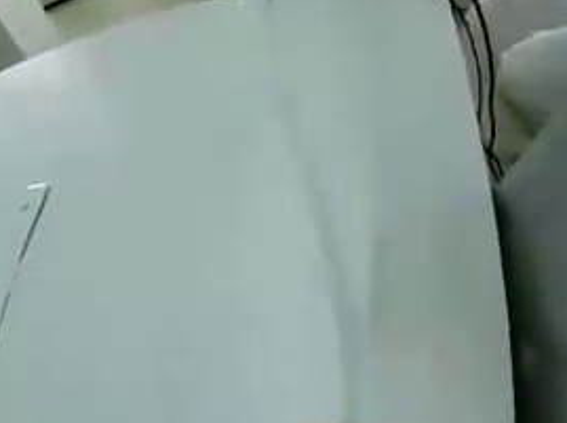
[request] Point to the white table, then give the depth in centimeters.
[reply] (121, 335), 41.4 centimeters
